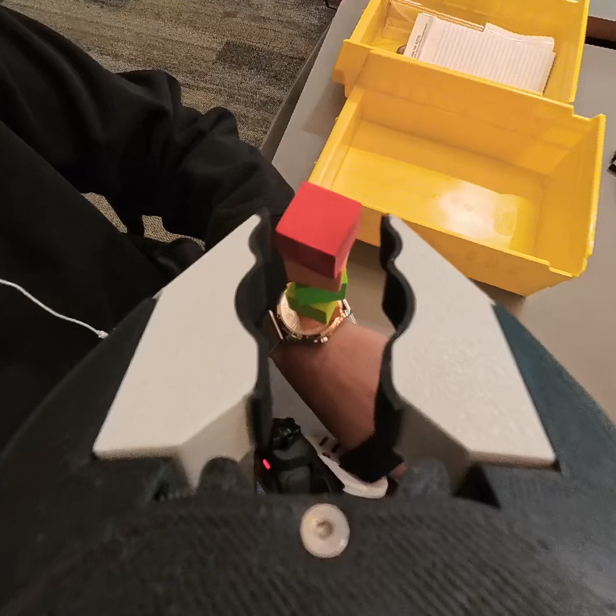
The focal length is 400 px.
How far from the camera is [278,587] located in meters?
0.05

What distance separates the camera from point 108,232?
1.164ft

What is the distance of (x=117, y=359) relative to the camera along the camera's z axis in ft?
0.27

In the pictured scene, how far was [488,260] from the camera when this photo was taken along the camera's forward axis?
39.6 cm

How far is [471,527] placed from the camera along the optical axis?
0.05 m

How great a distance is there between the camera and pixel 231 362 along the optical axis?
0.08 meters

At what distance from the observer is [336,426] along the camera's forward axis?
11.18 inches

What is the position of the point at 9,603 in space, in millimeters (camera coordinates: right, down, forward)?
(-34, 33, 54)

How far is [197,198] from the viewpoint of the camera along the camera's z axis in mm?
361

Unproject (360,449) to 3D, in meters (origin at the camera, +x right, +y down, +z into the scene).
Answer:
(0.036, 0.090, 0.277)

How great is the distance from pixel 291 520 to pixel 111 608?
2.1 cm

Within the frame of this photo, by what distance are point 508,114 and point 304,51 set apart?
1361 millimetres

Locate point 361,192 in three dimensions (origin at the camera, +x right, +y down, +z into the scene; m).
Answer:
(0.070, -0.152, 0.503)

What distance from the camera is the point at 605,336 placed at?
1.452 feet
